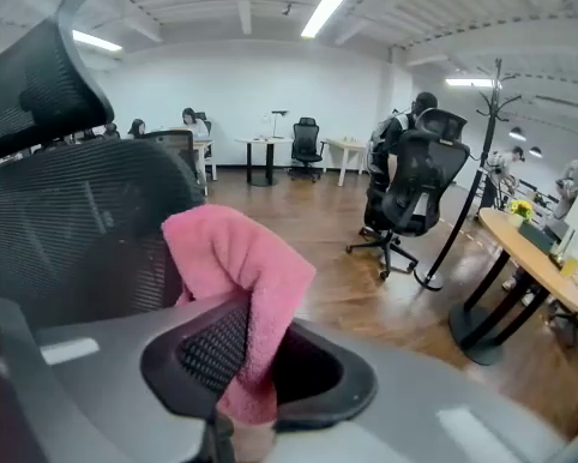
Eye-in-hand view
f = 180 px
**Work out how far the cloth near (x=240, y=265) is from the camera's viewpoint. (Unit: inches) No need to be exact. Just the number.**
4

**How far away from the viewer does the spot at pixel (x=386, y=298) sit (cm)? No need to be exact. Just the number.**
130

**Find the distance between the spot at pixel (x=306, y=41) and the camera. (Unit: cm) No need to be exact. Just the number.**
233

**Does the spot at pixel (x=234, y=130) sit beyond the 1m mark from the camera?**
yes

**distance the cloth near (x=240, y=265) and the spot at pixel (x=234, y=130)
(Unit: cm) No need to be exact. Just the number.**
365

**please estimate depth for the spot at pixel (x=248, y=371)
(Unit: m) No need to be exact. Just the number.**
0.10

